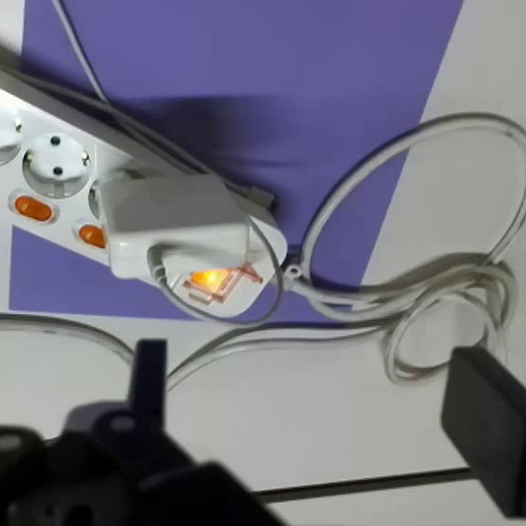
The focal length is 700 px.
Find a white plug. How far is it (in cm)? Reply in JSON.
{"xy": [174, 214], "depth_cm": 36.9}
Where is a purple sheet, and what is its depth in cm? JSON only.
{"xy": [268, 54], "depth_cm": 42.7}
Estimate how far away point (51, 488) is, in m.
0.112
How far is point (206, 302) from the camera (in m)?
0.470
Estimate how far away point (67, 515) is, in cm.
11.5
